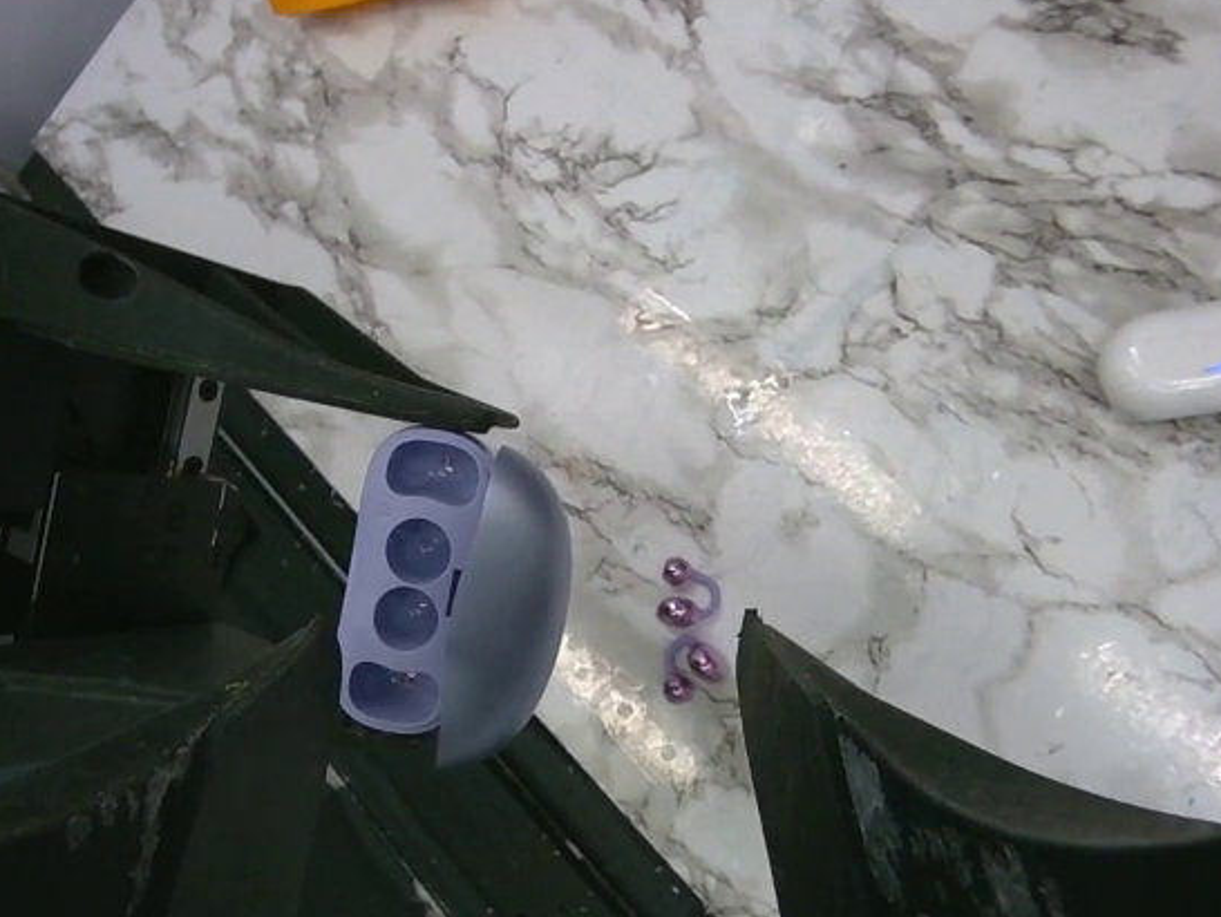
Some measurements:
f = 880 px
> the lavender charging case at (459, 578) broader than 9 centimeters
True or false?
False
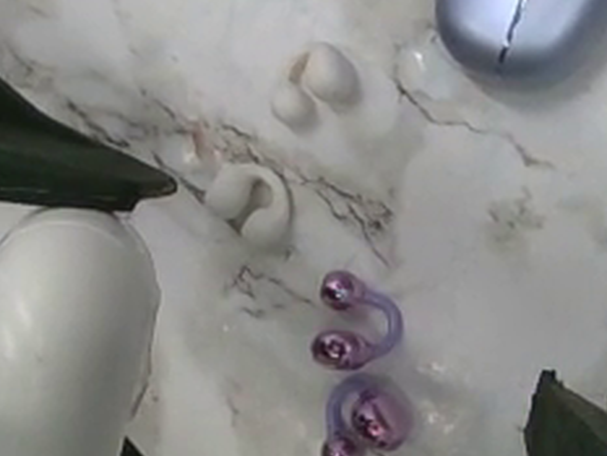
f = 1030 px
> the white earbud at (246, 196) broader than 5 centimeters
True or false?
False
